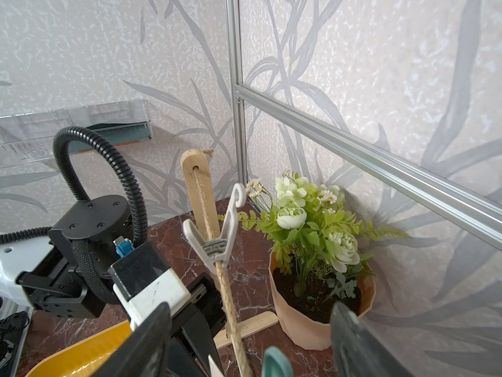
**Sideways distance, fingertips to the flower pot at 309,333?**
right 10.9 centimetres

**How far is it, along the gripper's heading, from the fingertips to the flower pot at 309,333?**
17.7 centimetres

